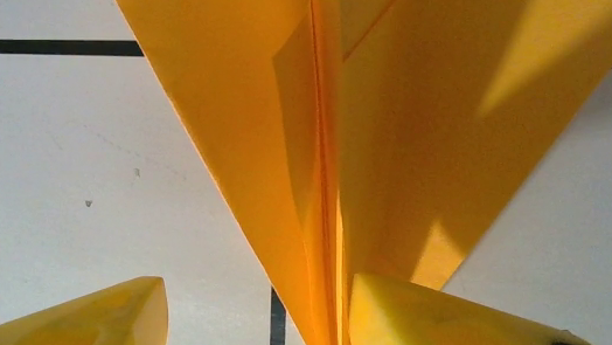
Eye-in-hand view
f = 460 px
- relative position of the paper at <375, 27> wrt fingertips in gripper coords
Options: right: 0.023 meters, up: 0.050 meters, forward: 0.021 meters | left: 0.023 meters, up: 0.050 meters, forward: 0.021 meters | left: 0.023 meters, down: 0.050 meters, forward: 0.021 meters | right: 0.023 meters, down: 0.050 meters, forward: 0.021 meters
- right: 0.023 meters, up: 0.050 meters, forward: 0.021 meters
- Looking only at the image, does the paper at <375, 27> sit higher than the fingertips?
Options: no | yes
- yes
